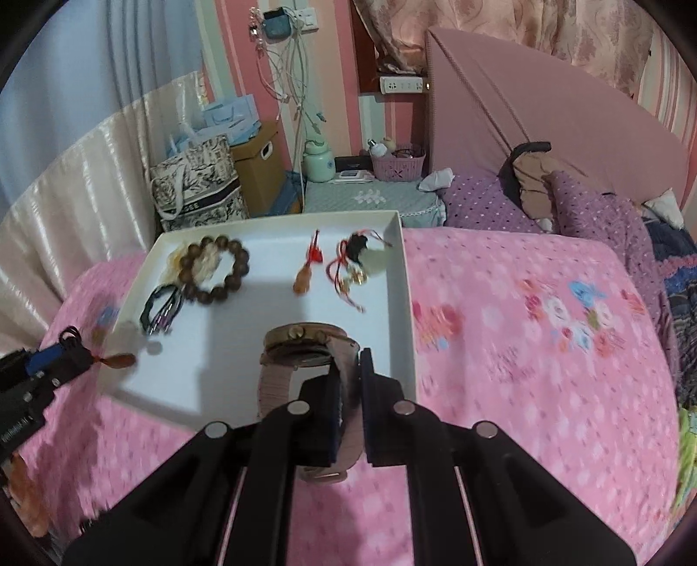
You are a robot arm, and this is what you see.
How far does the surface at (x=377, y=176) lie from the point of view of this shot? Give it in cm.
The depth is 92.2cm.
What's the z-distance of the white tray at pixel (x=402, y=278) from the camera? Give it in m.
The depth is 0.238m.
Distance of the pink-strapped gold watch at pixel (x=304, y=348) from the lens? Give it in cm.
It's about 11.5cm away.
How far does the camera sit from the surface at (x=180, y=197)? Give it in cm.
It's roughly 56.2cm from the lens.
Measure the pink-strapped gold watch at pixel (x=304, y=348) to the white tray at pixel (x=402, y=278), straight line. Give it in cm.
About 14.5cm, straight-line.
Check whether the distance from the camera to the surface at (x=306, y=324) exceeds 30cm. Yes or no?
no
